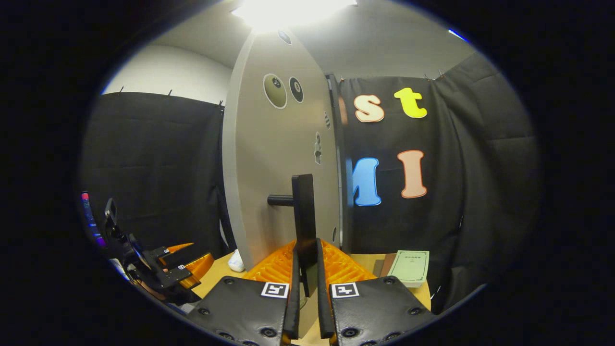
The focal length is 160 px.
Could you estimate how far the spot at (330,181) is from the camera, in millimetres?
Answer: 313
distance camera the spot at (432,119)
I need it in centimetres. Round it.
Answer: 65
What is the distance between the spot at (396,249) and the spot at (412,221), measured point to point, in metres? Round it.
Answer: 0.22
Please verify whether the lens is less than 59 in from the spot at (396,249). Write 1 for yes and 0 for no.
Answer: 1
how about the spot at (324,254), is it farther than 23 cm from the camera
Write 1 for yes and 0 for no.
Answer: 0
